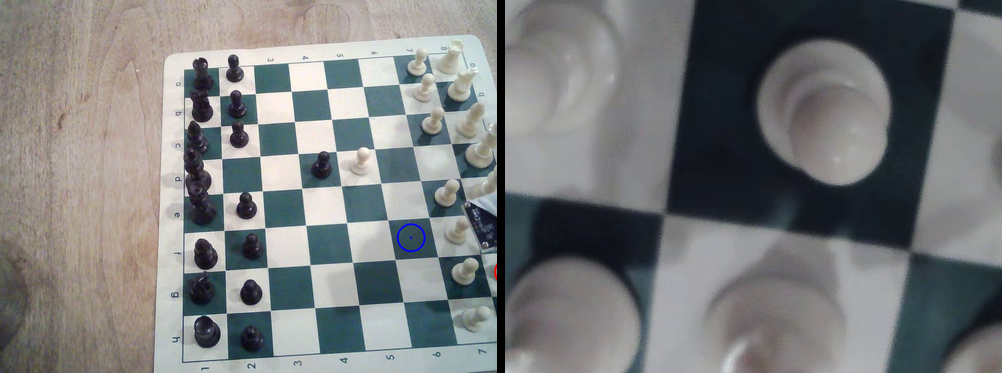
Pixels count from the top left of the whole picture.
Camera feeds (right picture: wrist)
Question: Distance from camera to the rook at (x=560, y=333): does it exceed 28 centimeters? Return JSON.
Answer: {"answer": false}

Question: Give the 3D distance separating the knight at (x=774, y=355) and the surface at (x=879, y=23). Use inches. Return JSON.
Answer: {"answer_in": 2.0}

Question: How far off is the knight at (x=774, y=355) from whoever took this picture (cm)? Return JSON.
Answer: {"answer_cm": 12.7}

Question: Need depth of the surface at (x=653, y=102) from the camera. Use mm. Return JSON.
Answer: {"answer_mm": 138}

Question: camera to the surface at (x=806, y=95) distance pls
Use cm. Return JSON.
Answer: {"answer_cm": 12.1}

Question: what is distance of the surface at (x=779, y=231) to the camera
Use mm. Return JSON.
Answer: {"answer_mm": 143}

